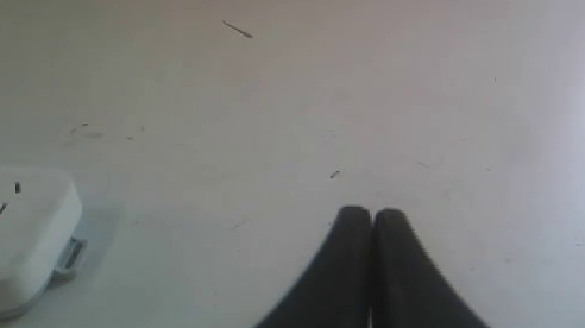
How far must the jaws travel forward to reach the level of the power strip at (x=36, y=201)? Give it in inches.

5.8 in or so.

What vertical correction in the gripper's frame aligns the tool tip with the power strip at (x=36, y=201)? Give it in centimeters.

The up/down move of the end effector in its own frame that lines it up with the power strip at (x=36, y=201) is 7.9 cm down.

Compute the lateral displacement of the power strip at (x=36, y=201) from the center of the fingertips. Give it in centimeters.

Roughly 15.9 cm to the left for the power strip at (x=36, y=201).

